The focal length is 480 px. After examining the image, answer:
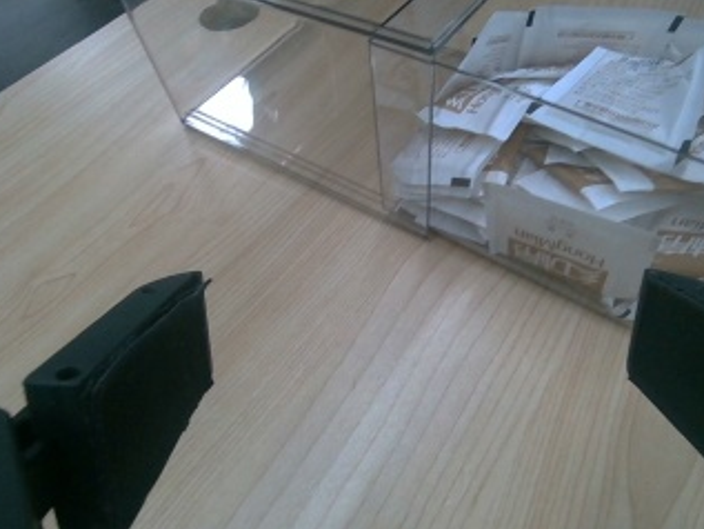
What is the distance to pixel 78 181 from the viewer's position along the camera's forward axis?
0.985 ft

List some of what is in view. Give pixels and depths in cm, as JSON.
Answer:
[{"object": "sachets", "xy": [605, 132], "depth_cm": 18.6}]

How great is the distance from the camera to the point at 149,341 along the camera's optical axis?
0.240 feet

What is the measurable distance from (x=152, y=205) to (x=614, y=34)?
262 mm

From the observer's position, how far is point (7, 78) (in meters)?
1.429

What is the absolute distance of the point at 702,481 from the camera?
177mm

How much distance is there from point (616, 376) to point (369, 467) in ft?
0.366

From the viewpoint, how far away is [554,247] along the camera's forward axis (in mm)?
201

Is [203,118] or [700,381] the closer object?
[700,381]

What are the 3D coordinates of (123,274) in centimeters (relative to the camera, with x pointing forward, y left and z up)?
(25.8, 12.1, -0.5)

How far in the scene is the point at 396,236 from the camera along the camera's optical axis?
254 millimetres

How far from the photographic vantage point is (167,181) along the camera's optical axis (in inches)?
11.54

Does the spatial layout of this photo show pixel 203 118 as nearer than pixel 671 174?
No

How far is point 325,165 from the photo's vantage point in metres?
0.281

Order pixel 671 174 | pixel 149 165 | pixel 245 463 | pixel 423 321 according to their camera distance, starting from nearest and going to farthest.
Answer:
pixel 671 174
pixel 245 463
pixel 423 321
pixel 149 165

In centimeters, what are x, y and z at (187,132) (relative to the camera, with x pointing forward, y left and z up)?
(31.6, 10.7, 8.6)

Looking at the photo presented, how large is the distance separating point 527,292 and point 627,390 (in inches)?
2.32

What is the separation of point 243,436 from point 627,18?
10.27 inches
